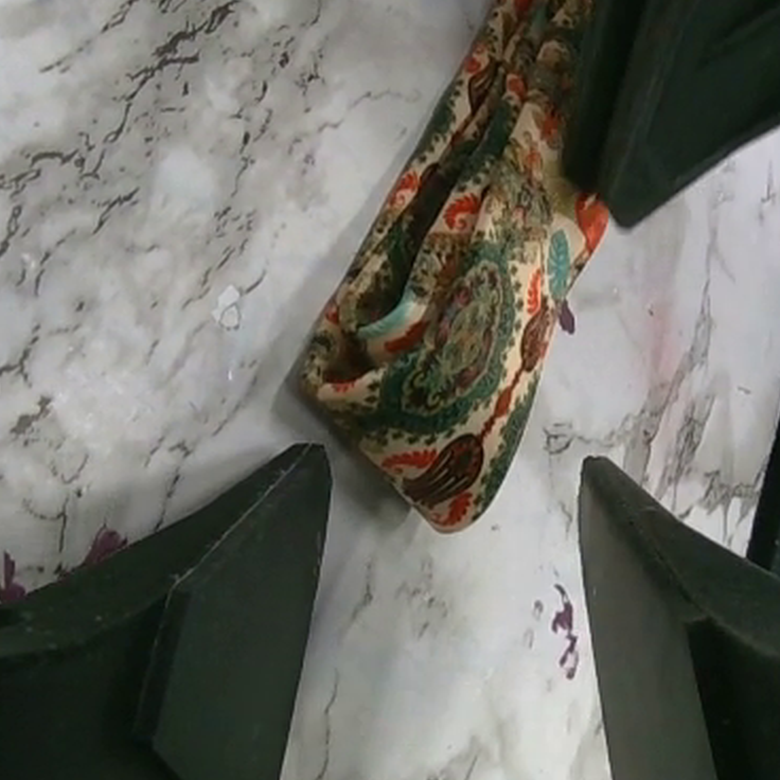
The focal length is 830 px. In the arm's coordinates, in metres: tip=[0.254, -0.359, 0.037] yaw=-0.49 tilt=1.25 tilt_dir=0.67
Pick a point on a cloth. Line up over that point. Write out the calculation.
Cloth: pixel (427, 346)
Where the gripper would land: (421, 478)
Error right in the image ≈ -0.006 m
Error up in the image ≈ 0.023 m
Image right, in the arm's axes = (cos(yaw), sin(yaw)) = (cos(-0.49), sin(-0.49)) = (0.882, -0.471)
Image up, in the arm's axes = (-sin(yaw), cos(yaw)) = (0.471, 0.882)
Move = error right · image right + error up · image up = -0.006 · (0.882, -0.471) + 0.023 · (0.471, 0.882) = (0.006, 0.023) m
Goal = tip + move = (0.254, -0.359) + (0.006, 0.023) = (0.260, -0.336) m
Length of the move = √(0.006² + 0.023²) = 0.024 m
Already lined up (within 0.02 m)? 0.024 ≥ 0.02, so no
